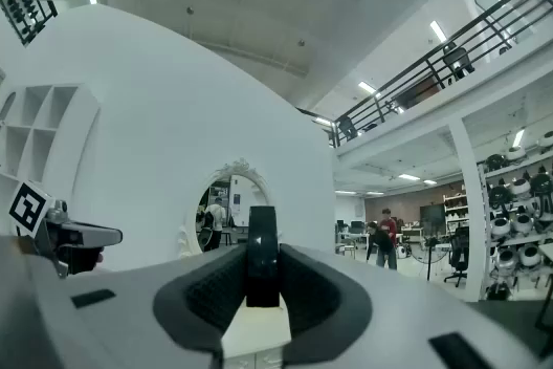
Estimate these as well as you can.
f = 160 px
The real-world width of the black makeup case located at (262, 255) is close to 21mm.
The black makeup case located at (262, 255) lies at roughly 100mm from the camera.
